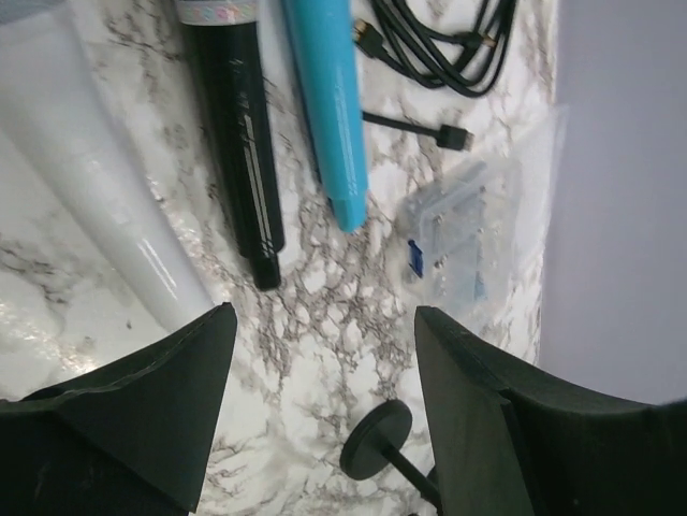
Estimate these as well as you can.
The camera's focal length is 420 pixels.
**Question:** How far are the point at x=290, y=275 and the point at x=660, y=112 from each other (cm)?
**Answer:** 39.6 centimetres

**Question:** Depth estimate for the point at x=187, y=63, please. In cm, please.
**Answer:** 21.6 centimetres

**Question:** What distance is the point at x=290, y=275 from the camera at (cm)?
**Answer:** 32.3 centimetres

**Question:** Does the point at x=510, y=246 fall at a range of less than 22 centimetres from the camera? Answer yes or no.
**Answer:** No

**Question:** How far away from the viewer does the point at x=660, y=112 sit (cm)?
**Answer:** 40.9 centimetres

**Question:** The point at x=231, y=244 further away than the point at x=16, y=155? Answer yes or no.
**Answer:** Yes

